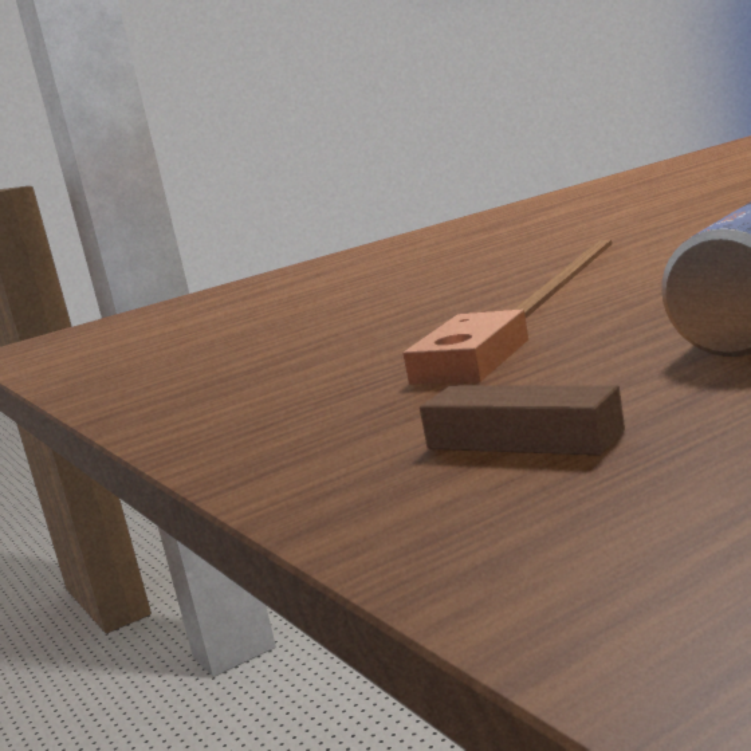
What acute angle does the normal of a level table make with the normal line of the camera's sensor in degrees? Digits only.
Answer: 75
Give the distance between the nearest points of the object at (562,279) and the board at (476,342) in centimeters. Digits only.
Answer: 1.3
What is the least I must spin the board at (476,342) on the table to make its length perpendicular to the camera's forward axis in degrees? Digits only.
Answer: 62
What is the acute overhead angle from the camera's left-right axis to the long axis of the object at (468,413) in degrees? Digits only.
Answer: 33
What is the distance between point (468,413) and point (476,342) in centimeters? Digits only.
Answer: 11.9
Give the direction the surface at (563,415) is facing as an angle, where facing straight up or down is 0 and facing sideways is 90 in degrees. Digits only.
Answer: 87
